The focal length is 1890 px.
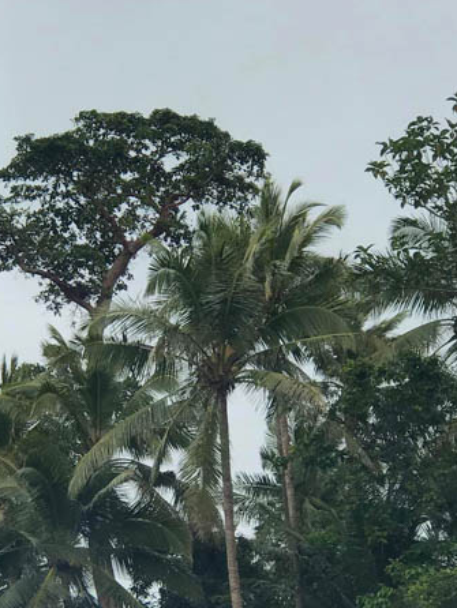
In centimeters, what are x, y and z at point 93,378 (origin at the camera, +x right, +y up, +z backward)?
(-305, -168, -4264)

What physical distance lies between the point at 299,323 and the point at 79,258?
1348 cm

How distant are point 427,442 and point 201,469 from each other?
5.04 m

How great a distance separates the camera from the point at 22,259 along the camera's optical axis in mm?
53049

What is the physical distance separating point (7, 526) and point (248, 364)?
635 cm

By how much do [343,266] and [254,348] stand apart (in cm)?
472

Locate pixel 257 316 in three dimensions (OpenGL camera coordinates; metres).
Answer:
(0.60, -0.27, -39.54)

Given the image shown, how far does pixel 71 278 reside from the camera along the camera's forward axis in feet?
173

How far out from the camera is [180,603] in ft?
146

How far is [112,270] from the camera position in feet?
173

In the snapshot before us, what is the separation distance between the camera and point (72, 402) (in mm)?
42932

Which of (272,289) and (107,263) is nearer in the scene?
(272,289)

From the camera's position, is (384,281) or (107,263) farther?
(107,263)

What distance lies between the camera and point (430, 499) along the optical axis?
3961cm

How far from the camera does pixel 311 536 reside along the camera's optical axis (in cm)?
4053

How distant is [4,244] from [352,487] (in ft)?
54.7

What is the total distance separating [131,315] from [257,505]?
812 cm

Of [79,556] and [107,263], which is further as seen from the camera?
[107,263]

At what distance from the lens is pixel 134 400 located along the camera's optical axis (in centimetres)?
4187

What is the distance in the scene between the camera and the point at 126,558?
4224 cm

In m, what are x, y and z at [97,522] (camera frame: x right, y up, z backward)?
(-2.92, -4.88, -41.92)
